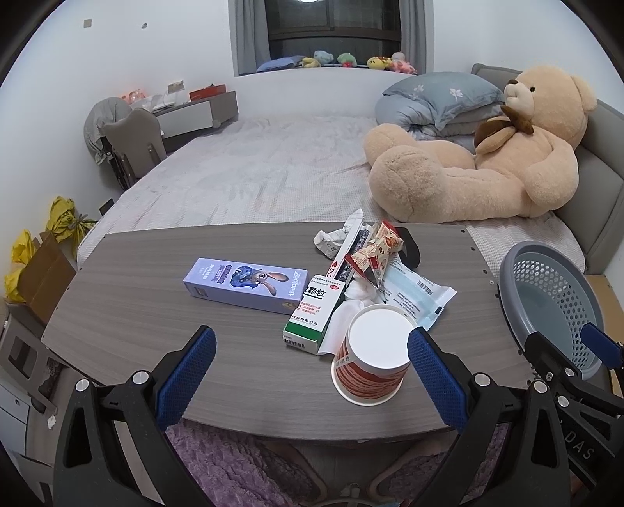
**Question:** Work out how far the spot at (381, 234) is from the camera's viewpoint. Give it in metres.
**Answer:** Around 0.298 metres

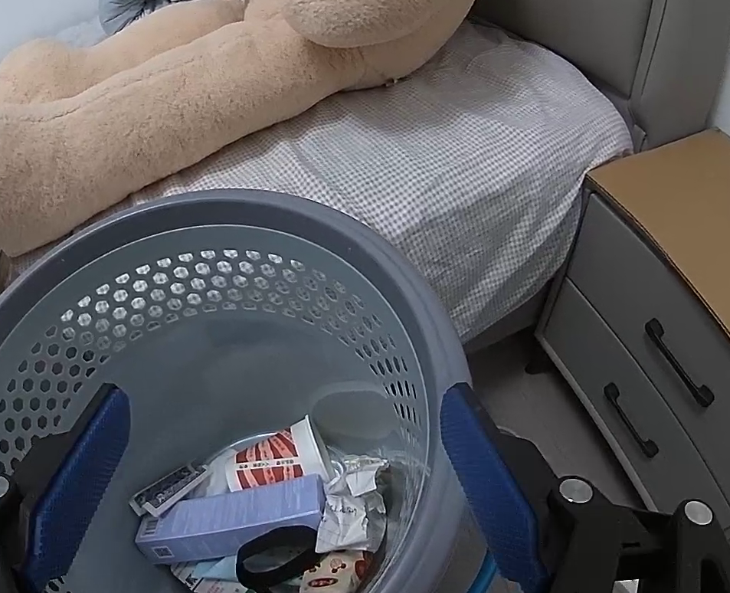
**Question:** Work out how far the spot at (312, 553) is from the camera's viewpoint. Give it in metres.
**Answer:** Around 0.304 metres

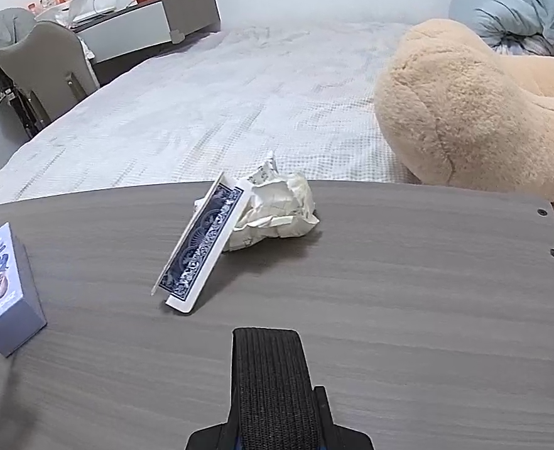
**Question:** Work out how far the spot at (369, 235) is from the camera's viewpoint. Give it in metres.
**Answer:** Around 0.250 metres

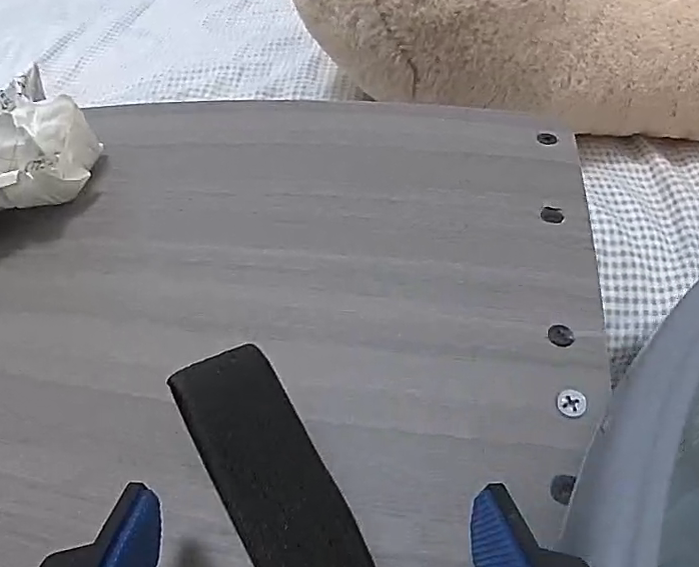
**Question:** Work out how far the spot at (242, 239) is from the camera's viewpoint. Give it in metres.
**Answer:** Around 0.198 metres

